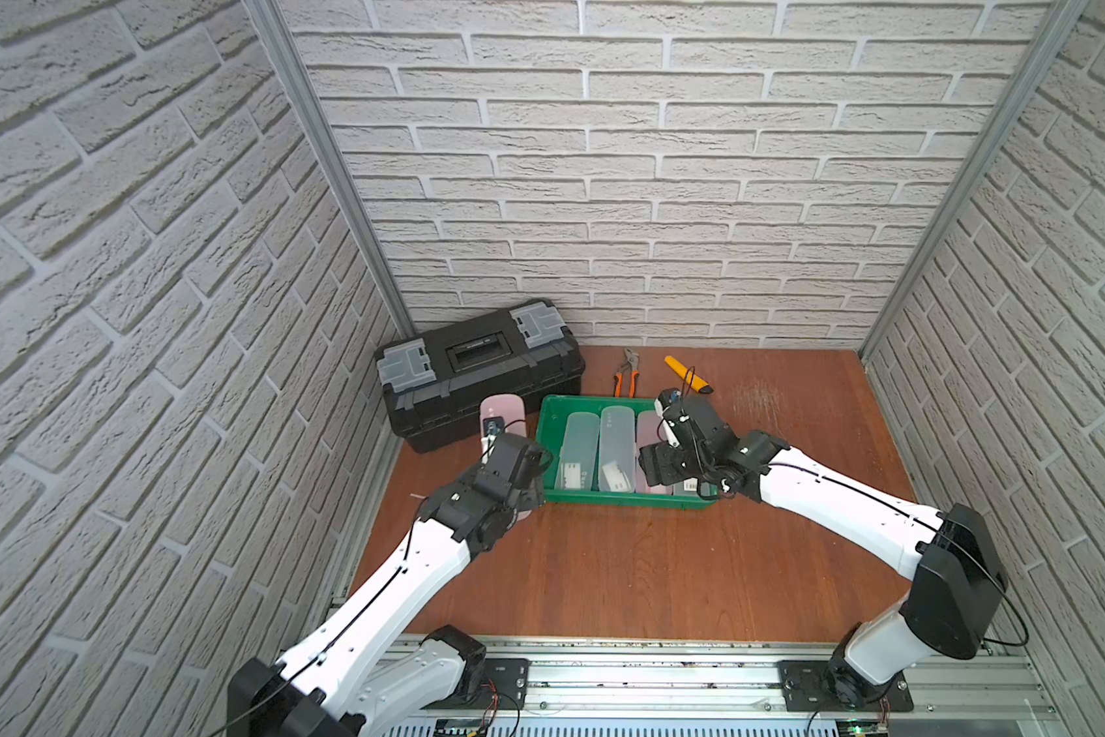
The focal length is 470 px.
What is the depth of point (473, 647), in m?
0.671
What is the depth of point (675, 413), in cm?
64.5
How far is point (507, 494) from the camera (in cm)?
58.7
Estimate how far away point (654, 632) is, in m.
0.814
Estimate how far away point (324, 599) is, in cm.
88.7
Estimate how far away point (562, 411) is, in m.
1.067
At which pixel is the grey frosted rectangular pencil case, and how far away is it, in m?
(690, 485), 0.927 m
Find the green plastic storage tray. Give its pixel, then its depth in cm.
(551, 410), 106.9 cm
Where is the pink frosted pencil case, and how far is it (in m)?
(512, 408), 0.830 m
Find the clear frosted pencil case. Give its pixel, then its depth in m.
(575, 471), 0.985 m
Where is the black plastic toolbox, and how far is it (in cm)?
(435, 384), 92.8 cm
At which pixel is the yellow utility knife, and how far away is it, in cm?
(697, 383), 115.4 cm
